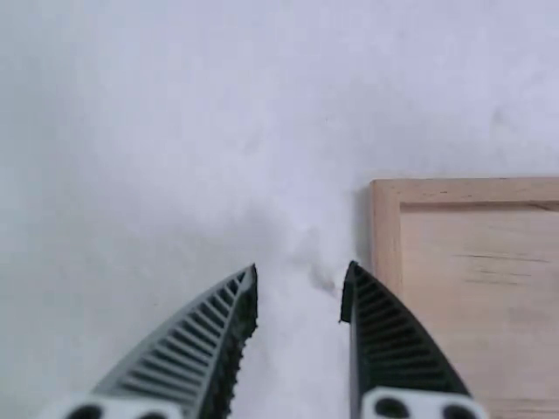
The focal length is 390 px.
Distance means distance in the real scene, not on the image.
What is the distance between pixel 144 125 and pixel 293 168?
65 millimetres

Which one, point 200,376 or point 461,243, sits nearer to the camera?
point 200,376

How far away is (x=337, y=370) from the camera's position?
0.488ft

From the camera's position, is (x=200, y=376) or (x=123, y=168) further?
(x=123, y=168)

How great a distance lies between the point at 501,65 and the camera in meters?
0.17

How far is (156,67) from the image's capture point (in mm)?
169

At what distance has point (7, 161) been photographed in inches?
6.46

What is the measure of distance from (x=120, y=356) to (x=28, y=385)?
0.04m

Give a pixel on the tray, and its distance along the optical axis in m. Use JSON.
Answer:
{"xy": [472, 261], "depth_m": 0.153}

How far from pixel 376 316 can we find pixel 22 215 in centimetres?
14.4

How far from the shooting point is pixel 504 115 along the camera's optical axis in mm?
163

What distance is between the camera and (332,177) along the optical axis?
0.525 feet

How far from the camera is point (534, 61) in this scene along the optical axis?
16.7 centimetres

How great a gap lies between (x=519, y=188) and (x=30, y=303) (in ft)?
0.65

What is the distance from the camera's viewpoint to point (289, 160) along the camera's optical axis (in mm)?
162

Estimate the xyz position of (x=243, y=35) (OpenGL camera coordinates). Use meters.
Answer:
(-0.016, 0.076, -0.171)

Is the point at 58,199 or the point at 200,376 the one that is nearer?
the point at 200,376

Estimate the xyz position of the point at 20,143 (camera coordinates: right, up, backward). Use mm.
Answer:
(-108, 28, -165)
